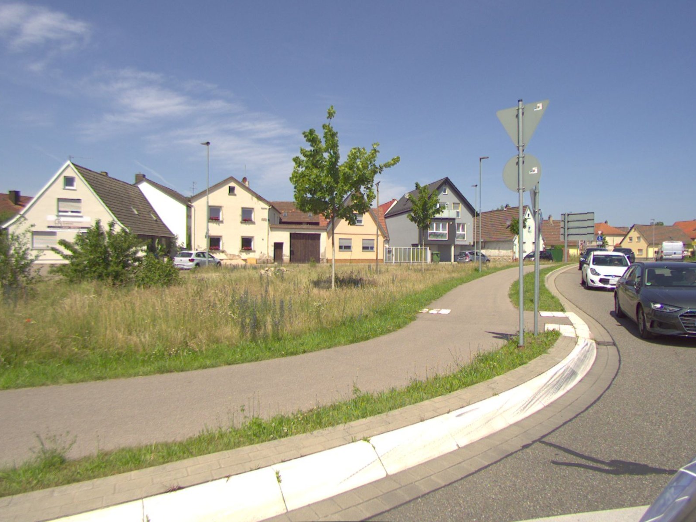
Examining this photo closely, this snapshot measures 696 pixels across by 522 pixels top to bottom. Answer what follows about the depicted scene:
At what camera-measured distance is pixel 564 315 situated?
1100cm

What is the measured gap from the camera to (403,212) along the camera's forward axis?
6159cm

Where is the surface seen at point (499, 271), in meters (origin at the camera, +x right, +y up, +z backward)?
(11.05, -0.72, -31.64)

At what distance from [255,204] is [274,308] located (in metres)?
34.6

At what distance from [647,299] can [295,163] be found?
35.1 feet

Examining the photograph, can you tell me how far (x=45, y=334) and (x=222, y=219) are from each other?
35.5m

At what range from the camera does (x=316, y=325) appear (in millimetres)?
8883

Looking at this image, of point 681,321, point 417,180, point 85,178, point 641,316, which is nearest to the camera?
point 681,321

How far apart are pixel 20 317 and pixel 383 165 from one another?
35.9 feet

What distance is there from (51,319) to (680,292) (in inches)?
448

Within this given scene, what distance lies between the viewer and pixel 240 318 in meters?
7.69

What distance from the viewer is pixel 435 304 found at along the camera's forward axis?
550 inches

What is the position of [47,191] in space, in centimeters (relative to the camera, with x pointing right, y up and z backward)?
(-2409, 537, -3449)

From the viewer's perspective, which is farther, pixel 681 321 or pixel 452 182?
pixel 452 182

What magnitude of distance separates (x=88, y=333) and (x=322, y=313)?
4305 mm

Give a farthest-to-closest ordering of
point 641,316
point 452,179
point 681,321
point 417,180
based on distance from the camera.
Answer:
point 452,179, point 417,180, point 641,316, point 681,321

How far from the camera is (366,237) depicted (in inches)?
1874

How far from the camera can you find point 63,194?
1377 inches

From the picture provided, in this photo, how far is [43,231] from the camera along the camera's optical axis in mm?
34523

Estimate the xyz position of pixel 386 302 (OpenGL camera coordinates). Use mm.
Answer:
(1106, -1121, -12318)

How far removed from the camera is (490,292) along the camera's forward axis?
57.7 feet

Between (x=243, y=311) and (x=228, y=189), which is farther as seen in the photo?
(x=228, y=189)

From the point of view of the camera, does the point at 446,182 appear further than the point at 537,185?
Yes
